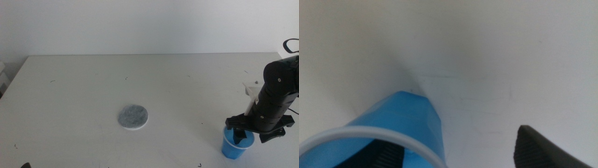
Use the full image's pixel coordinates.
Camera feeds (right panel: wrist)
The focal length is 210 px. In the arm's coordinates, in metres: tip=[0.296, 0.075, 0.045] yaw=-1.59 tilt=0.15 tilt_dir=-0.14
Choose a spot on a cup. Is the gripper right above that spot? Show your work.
Cup: pixel (396, 126)
Going straight down, the gripper lands at: (456, 124)
Gap right in the picture ≈ -0.033 m
Gap up in the picture ≈ 0.012 m
Picture right, in the arm's axes = (cos(yaw), sin(yaw)) = (cos(-1.59), sin(-1.59)) = (-0.019, -1.000)
Picture up, in the arm's axes = (-sin(yaw), cos(yaw)) = (1.000, -0.019)
Move = gap right * picture right + gap up * picture up = -0.033 * (-0.019, -1.000) + 0.012 * (1.000, -0.019) = (0.013, 0.033) m
Goal = tip + move = (0.296, 0.075) + (0.013, 0.033) = (0.309, 0.108) m
Distance to move = sqrt(0.013^2 + 0.033^2) = 0.035 m
Lined up (within 0.02 m)? 0.035 >= 0.02, so no
